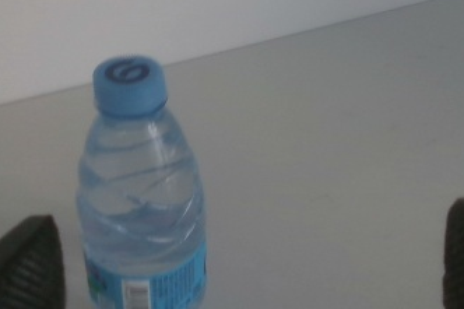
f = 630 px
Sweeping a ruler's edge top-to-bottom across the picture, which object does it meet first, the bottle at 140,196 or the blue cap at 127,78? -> the blue cap
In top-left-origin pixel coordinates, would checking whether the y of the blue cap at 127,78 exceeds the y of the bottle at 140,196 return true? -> no
